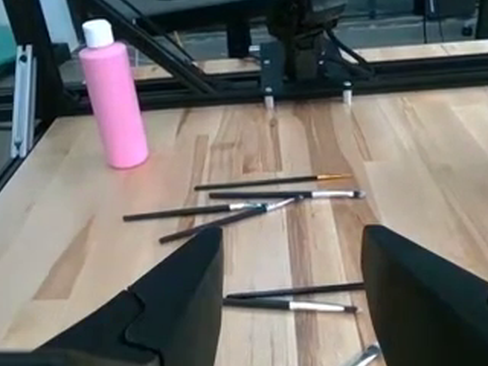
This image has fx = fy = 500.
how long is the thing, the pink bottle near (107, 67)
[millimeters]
163 millimeters
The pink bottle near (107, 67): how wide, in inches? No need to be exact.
2 inches
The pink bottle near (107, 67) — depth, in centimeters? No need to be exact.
51 centimeters
